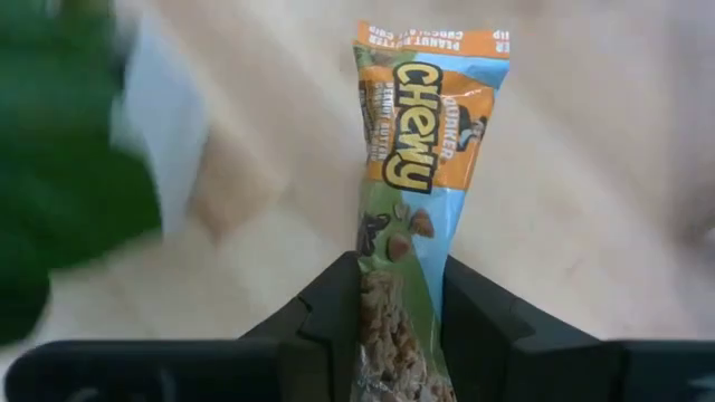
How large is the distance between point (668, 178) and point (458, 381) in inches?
5.89

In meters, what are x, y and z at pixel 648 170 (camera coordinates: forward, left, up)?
(0.162, -0.130, 0.015)

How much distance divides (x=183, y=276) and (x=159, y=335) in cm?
2.7

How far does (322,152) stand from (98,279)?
0.115 meters

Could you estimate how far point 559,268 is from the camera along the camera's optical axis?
6.15 inches

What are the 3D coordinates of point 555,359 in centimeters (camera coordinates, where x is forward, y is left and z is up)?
(4.8, -2.6, -2.1)

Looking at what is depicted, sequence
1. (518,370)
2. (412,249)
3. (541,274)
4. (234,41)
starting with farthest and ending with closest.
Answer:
(234,41) → (541,274) → (412,249) → (518,370)

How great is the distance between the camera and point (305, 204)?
163 mm

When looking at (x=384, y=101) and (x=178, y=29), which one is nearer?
(x=384, y=101)

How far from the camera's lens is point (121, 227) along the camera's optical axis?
0.101 metres

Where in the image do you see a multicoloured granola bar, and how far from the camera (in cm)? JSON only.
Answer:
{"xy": [419, 168], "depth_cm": 8.8}

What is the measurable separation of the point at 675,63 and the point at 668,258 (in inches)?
3.64

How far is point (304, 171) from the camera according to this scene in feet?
0.545

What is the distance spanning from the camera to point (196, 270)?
0.525 ft

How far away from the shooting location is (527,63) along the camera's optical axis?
0.566ft

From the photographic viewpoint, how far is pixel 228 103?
0.569 feet

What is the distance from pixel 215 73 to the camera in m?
0.177

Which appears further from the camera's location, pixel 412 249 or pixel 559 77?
pixel 559 77
